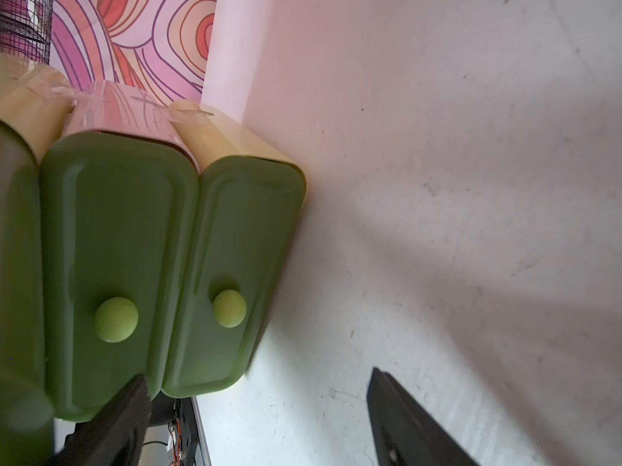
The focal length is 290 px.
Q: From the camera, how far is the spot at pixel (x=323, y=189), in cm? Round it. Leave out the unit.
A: 20
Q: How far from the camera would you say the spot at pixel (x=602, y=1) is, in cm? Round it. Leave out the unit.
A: 9
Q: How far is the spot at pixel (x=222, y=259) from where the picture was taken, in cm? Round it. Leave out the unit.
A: 18
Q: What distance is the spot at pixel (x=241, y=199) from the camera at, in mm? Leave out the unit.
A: 165
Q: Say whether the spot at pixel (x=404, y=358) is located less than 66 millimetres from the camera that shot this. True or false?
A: False
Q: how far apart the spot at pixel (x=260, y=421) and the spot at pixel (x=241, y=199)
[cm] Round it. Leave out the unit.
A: 18
